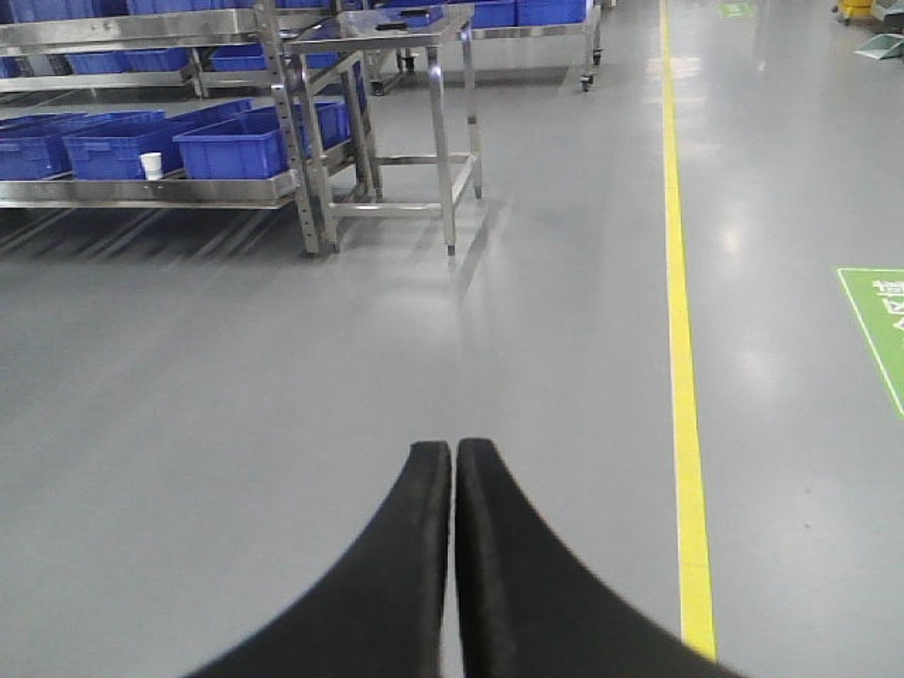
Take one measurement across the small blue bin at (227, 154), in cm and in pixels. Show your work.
Physical size ≈ 35.2 cm
Edge pixels: (186, 166), (281, 139)
Size in pixels = sqrt((281 - 186)^2 + (166 - 139)^2) = 99 px
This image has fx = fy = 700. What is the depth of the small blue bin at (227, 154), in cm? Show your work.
Depth = focal length * physical size / size in pixels = 700 * 35.2 / 99 = 248.9 cm
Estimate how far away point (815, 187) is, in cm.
284.8
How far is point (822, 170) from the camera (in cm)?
298.9
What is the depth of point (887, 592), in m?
1.253
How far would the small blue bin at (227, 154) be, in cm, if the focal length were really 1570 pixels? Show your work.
Depth = focal length * physical size / size in pixels = 1570 * 35.2 / 99 = 558.2 cm
